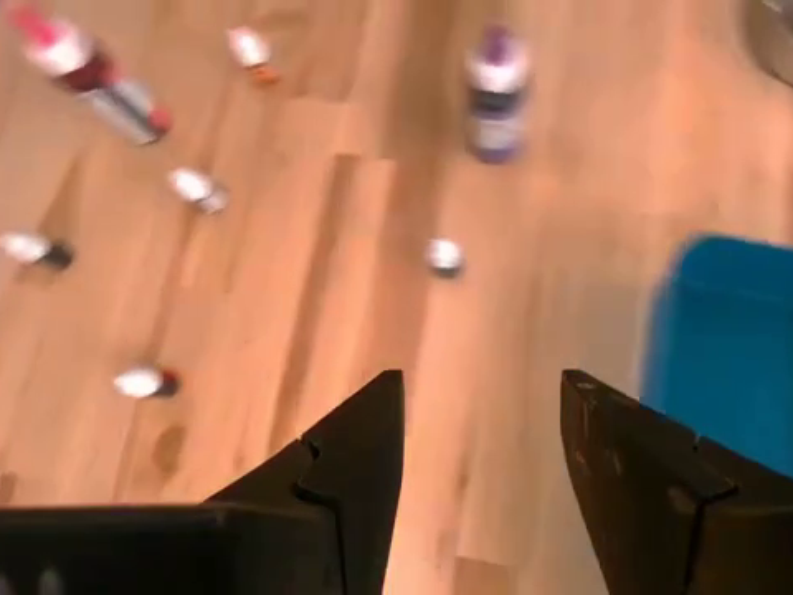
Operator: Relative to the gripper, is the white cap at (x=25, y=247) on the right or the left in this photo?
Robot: Left.
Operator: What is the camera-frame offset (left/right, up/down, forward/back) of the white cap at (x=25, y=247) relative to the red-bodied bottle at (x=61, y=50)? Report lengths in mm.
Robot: 54 millimeters to the left / 111 millimeters down / 43 millimeters forward.
